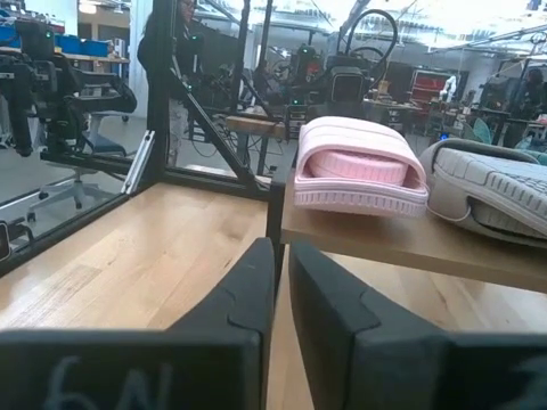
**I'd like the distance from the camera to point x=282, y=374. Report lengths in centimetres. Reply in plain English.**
It's roughly 32.6 centimeters from the lens.

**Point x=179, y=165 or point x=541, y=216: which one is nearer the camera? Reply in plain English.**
It's point x=541, y=216.

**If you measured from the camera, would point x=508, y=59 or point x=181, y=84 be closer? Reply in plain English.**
Point x=181, y=84 is closer to the camera.

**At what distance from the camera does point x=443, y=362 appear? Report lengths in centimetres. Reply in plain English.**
3.7 centimeters from the camera.

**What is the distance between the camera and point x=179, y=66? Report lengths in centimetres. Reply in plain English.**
75.1 centimeters.

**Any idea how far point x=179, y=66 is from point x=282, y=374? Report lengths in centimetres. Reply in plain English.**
Just about 64.3 centimeters.

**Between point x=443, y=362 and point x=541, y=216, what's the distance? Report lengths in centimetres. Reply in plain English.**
Around 24.6 centimeters, point to point.

